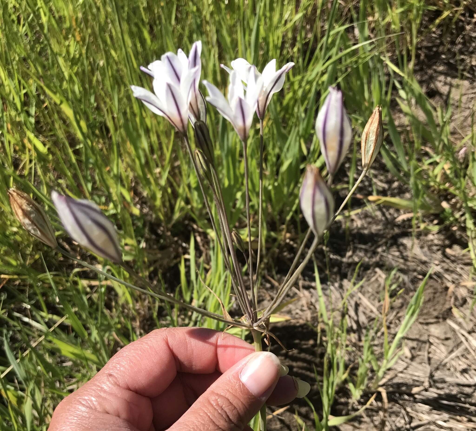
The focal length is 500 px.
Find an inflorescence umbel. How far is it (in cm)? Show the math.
Position in the image: (203, 158)
Endpoints: (43, 241), (380, 115)
Apparent size = √((380 − 43)² + (241 − 115)²) = 360 px
Actual size ≈ 10.5 cm
Depth = focal length × actual size / apparent size = 500 × 10.5 / 360 = 14.6 cm
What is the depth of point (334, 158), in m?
0.14
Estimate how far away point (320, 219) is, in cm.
12.7
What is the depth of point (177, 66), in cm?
14.9
